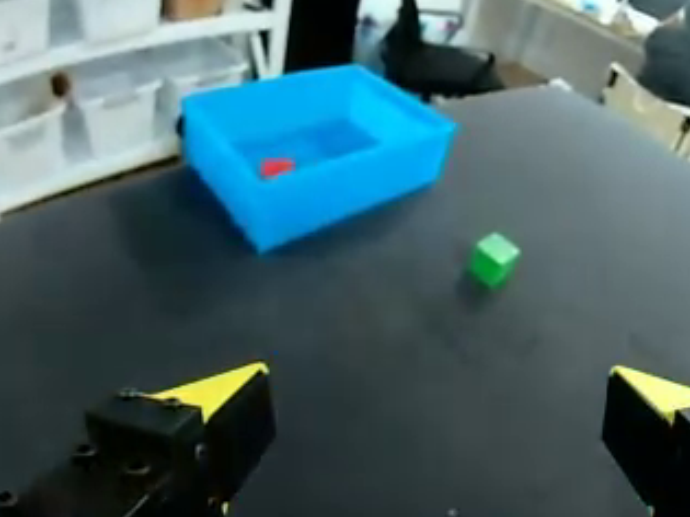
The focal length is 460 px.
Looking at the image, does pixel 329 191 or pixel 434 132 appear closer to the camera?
pixel 329 191

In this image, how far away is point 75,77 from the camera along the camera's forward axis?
1.25 m

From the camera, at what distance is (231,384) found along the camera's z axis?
104 millimetres

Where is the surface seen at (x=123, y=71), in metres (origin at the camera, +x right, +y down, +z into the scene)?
(-0.795, -0.603, 1.378)

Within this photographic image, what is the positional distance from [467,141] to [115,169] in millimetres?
1273

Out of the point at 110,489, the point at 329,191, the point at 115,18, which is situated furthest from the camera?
the point at 115,18

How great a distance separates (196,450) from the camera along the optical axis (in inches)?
3.23

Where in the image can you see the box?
[314, 156]

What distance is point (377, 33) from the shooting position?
2016 millimetres

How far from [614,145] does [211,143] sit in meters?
0.62

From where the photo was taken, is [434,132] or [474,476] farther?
[434,132]

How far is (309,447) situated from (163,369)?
10.9cm

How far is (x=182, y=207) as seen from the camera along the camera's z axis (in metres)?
0.41

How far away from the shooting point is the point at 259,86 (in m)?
0.46

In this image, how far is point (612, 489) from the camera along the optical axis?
0.808ft

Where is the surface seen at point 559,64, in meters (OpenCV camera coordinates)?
(1.492, -1.371, 2.808)

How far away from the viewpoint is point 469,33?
2705mm

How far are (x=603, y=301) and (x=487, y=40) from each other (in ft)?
9.88
